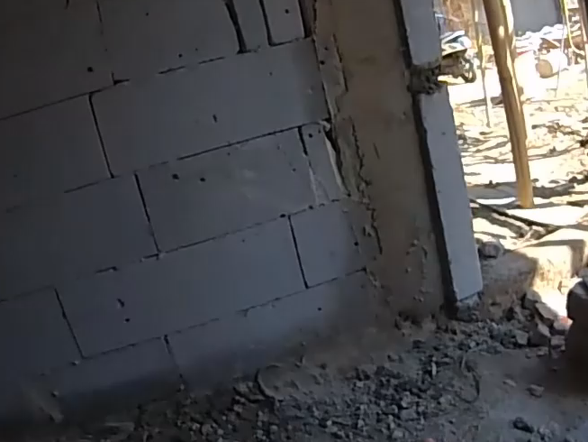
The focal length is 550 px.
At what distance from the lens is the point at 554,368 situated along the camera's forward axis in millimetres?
1291

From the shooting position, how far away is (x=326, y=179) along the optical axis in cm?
136.2

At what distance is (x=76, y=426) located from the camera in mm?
1329

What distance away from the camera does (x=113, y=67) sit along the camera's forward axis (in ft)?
3.81

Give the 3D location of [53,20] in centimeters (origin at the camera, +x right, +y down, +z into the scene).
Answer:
(-55.4, -42.9, 110.5)

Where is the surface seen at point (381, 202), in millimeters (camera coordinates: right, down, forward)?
(224, -46, 1407)

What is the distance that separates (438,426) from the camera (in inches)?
48.28

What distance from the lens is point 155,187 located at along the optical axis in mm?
1244

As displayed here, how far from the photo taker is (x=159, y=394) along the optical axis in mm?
1355

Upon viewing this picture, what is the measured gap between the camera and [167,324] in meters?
1.33

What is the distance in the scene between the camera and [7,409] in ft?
4.08
